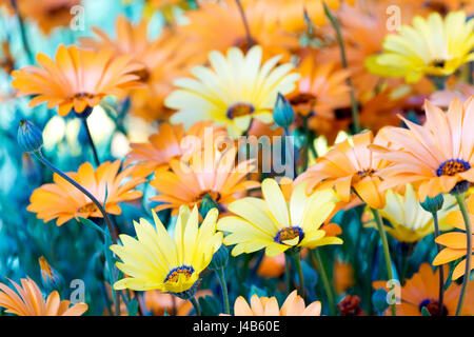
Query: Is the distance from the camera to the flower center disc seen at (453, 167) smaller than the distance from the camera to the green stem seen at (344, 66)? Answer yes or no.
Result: yes
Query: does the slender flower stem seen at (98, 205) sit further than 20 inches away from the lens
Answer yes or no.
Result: no
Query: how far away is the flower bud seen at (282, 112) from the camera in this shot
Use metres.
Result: Looks like 0.452 metres.
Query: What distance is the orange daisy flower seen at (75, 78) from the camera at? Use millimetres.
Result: Roughly 485 millimetres from the viewpoint.
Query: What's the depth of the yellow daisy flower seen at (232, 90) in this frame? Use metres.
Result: Somewhere near 0.511 metres.
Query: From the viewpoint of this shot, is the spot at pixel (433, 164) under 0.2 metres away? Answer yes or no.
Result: no
